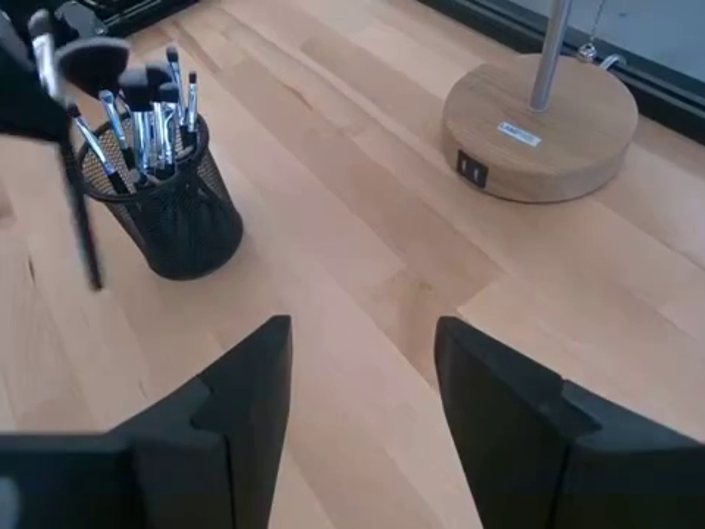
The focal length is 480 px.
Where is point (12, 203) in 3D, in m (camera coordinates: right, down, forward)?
(-0.325, -0.058, 0.437)

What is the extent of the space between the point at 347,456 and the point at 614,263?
0.718 ft

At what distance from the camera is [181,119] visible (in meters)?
0.274

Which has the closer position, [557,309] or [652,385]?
[652,385]

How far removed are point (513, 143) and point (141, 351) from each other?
0.310 m

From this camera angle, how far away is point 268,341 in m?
0.087

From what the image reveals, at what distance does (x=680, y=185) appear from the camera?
36.4cm

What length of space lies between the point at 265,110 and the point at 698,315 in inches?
15.39

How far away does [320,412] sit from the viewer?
294 millimetres

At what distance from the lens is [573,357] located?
299mm

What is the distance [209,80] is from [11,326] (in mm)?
318

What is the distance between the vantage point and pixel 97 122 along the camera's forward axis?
496 millimetres

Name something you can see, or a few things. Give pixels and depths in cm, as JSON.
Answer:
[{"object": "cup", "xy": [190, 225], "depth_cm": 31.2}]

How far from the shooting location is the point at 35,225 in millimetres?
416

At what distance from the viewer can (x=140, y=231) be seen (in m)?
0.310

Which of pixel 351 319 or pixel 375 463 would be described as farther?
pixel 351 319

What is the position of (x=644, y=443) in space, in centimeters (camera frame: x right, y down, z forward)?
(3.5, 2.2, 6.0)
